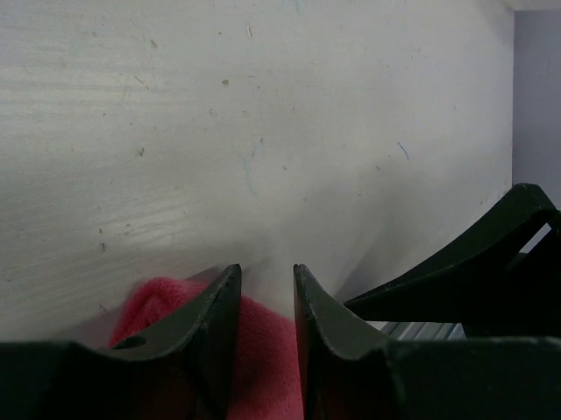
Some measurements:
- The point at [403, 220] vs the point at [173, 60]: how much deeper into the scene is the first?
- The extra depth of the point at [403, 220] over the point at [173, 60] is 15.7 cm.
- How far off is the point at [85, 143] from whoever took this picture?
- The estimated depth of the point at [85, 143] from the camera is 11.0 cm.
- Calculate the distance from the point at [327, 81] to the point at [85, 143].
- Going straight from the point at [327, 81] to the point at [85, 143] covers 13.9 cm.
